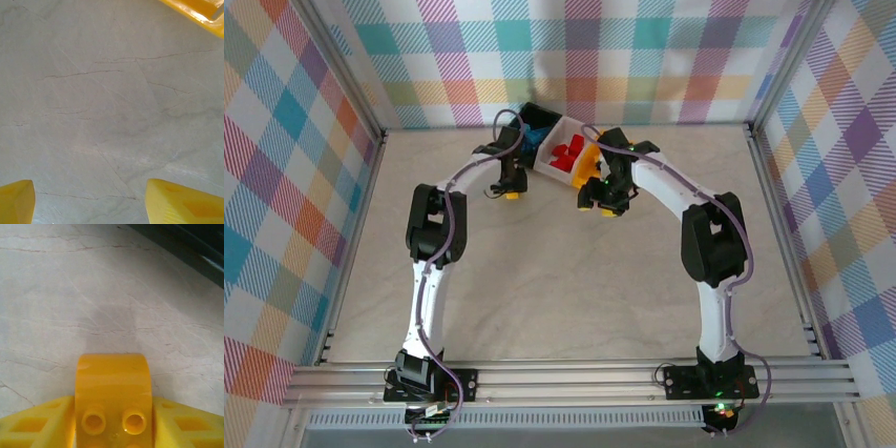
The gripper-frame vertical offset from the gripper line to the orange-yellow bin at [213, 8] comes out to 75 mm up.
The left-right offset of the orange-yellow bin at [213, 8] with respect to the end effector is 64 mm right.
